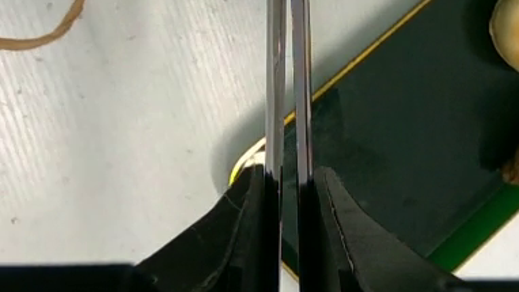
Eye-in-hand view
(1) What distance lies between the dark tray near <416, 125> and the tips of the gripper? Use centimeters.
Solution: 23.8 centimetres
